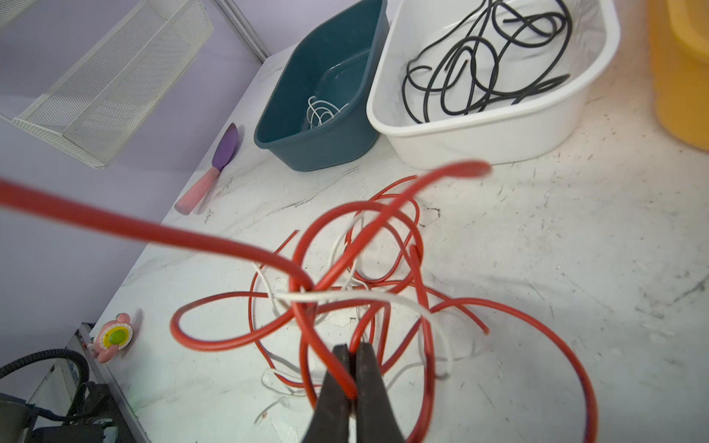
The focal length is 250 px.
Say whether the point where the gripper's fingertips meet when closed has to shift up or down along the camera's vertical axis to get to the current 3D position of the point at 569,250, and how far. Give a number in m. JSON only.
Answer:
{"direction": "up", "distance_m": 0.029}

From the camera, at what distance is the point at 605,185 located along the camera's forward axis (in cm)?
16.4

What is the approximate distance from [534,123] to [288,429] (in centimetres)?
26.6

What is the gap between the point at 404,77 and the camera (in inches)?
11.11

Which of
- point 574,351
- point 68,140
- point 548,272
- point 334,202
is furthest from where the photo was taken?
point 68,140

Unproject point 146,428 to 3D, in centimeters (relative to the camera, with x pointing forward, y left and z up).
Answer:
(26.2, 21.5, -21.2)

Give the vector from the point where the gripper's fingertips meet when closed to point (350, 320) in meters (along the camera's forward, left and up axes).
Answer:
(0.113, -0.001, -0.033)

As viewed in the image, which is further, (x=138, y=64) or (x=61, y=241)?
(x=61, y=241)

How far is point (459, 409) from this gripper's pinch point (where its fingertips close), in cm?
10.2

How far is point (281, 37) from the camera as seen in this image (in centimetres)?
66.8

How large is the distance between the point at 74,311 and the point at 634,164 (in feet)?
2.594

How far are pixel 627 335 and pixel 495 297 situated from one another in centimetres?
6.0

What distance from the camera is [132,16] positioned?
1.561 ft

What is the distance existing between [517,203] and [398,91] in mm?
164

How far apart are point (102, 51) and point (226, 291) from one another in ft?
1.606

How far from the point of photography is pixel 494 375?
14.6 centimetres

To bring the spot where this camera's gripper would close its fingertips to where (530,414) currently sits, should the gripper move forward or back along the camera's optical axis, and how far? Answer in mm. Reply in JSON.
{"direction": "forward", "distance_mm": 38}

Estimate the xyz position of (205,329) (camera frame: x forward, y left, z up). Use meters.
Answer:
(0.290, 0.168, -0.126)

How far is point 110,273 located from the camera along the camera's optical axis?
0.502m

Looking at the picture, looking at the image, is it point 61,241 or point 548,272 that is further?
point 61,241

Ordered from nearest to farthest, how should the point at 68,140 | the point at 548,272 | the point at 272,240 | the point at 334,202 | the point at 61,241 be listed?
1. the point at 548,272
2. the point at 334,202
3. the point at 272,240
4. the point at 68,140
5. the point at 61,241

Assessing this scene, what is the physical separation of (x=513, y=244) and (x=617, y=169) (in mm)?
79

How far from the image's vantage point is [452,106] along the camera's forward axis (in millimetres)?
260

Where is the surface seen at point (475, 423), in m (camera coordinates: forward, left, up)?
(0.141, -0.071, -0.111)

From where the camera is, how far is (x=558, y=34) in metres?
0.226

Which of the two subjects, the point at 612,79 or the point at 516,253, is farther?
the point at 612,79

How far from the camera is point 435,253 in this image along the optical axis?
7.82 inches
